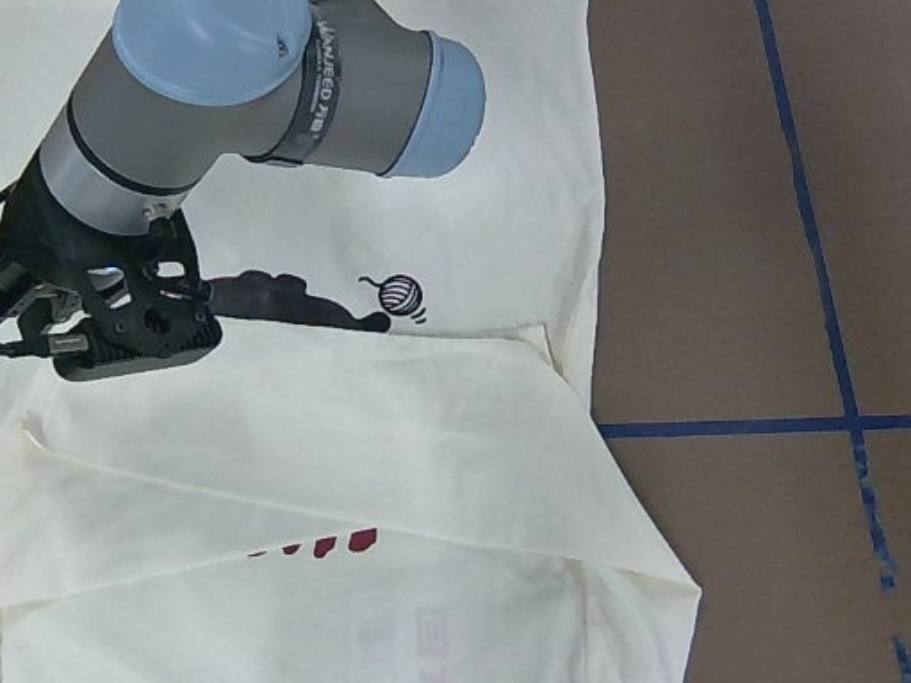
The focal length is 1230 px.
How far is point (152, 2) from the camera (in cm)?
51.8
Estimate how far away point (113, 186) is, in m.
0.58
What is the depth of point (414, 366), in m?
0.85
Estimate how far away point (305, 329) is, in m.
0.85
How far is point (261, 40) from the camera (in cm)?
51.6
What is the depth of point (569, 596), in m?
0.79
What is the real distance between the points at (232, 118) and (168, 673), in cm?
38.6
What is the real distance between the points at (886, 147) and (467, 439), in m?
0.42
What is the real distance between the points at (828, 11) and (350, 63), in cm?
59.5
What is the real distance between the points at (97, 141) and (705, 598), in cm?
49.6
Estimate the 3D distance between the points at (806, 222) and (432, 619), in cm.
41.3
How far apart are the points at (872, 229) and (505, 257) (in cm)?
28.1
